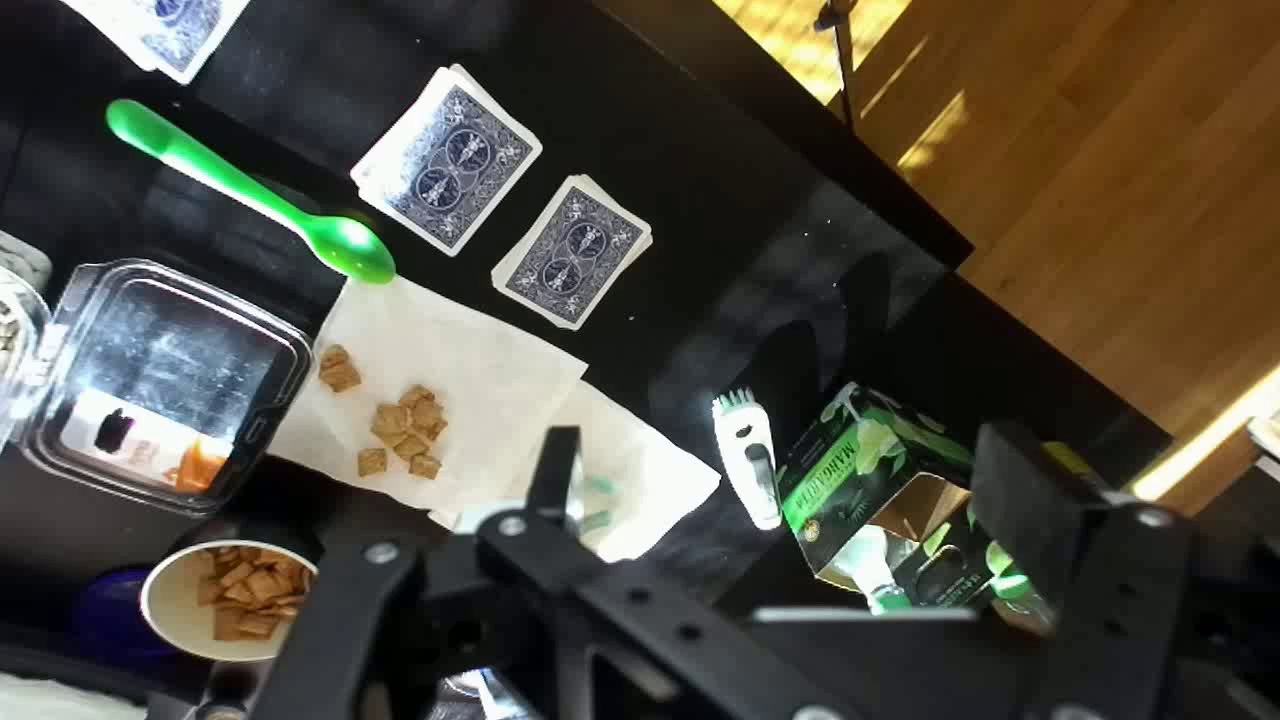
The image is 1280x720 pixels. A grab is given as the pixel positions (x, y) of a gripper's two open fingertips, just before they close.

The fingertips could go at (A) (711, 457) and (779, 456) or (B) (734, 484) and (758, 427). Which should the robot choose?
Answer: A

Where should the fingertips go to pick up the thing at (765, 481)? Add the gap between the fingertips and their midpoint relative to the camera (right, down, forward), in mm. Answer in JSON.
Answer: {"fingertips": [[713, 468], [778, 455]], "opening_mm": 51, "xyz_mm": [75, 72, 549]}

